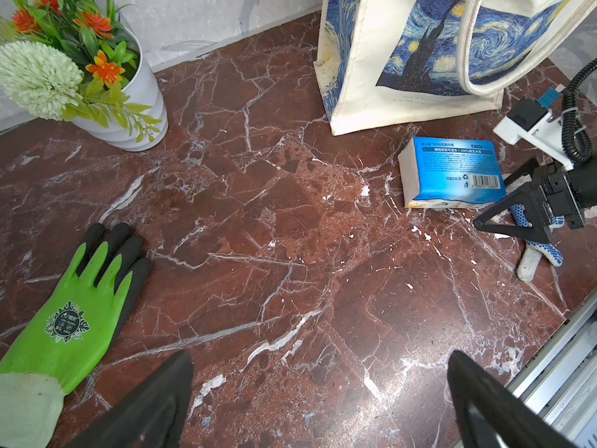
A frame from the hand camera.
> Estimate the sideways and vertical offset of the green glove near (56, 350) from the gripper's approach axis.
31.3 cm to the left, then 17.1 cm down
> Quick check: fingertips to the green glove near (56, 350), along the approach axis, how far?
13.7 cm
